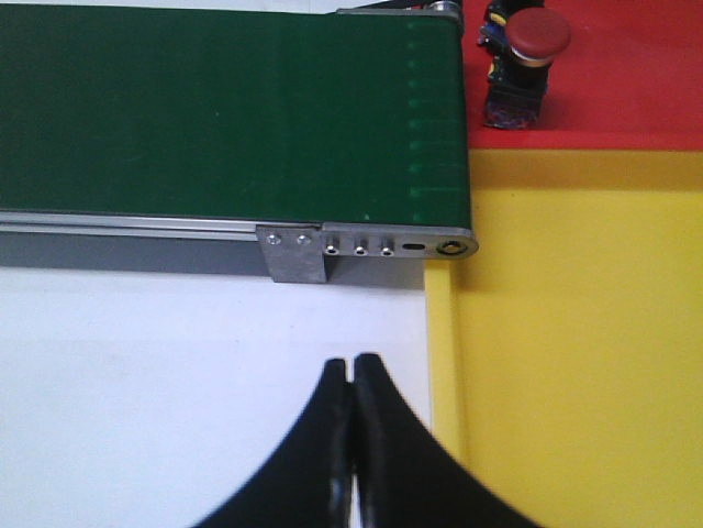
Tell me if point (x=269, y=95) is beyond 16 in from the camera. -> No
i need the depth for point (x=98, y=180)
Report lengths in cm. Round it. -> About 29 cm
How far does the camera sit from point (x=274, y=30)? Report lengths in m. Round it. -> About 0.34 m
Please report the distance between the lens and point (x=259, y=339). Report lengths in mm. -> About 328 mm
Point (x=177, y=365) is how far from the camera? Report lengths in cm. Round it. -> About 32 cm
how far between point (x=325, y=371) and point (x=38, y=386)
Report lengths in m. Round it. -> About 0.29 m
